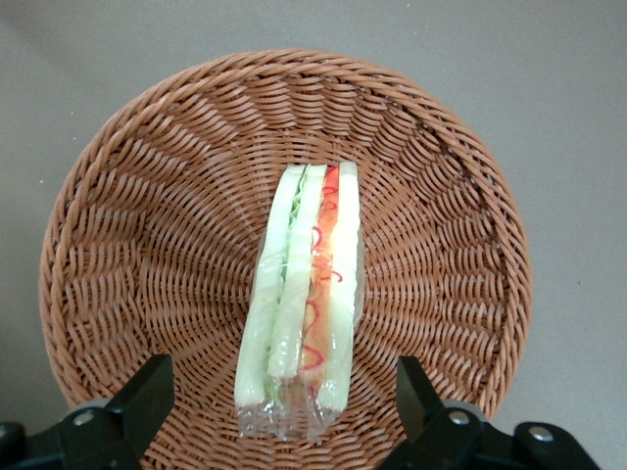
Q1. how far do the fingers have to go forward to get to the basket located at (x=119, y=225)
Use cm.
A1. About 9.0 cm.

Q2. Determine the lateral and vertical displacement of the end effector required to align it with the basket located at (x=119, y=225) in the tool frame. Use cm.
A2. Move 11.4 cm to the left and 4.8 cm up.

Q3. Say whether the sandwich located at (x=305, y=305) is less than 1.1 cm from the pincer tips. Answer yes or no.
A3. No.

